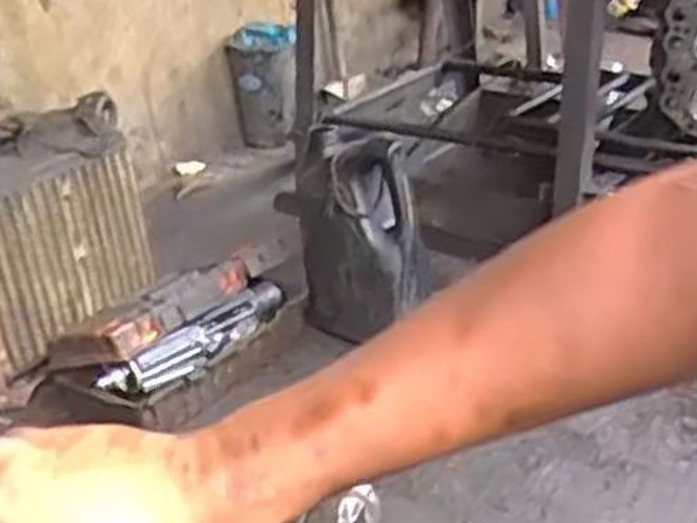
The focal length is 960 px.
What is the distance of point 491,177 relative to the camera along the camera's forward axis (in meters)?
2.19

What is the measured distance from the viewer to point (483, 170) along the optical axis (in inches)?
85.29

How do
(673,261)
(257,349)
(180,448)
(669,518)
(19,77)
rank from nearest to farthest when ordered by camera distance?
(673,261), (180,448), (669,518), (257,349), (19,77)

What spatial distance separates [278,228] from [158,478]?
1823 mm

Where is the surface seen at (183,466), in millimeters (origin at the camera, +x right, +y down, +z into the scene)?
(-59, 75, 355)

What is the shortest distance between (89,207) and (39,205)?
3.59 inches

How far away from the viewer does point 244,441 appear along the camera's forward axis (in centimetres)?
35.7

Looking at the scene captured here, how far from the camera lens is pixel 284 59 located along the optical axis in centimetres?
260.6

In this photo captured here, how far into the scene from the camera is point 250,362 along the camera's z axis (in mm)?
1520

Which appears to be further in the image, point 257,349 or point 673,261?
point 257,349

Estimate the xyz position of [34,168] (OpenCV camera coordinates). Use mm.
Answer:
(-456, -133, 1502)

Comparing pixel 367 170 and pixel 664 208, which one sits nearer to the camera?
pixel 664 208

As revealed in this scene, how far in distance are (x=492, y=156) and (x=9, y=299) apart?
1.07 m

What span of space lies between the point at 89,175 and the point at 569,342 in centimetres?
132.1

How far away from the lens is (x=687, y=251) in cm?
32.6

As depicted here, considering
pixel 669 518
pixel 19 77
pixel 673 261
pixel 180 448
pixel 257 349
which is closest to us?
pixel 673 261

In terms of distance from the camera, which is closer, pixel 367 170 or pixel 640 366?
pixel 640 366

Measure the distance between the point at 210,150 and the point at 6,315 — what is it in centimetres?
125.7

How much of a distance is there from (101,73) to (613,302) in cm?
221.7

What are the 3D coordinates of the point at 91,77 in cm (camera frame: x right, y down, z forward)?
(-58.4, -42.0, 236.1)

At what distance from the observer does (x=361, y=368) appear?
14.04 inches

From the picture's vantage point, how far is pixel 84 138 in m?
1.56

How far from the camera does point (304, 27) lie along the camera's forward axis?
2.34m
